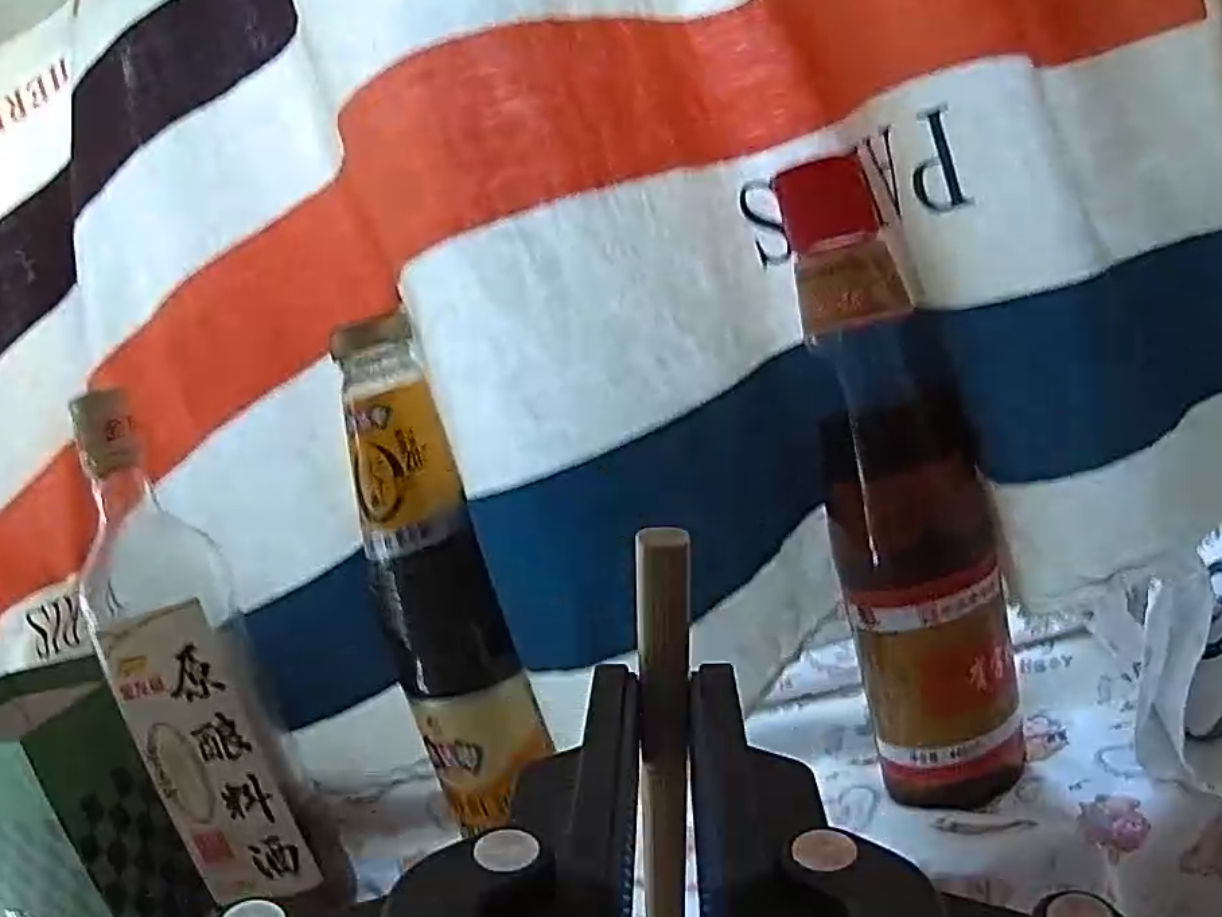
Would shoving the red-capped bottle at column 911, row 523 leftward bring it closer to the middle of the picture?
yes
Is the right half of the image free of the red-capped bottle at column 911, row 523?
no
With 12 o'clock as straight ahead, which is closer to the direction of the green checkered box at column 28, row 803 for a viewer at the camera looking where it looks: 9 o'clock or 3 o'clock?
9 o'clock
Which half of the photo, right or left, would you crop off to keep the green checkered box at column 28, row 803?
right
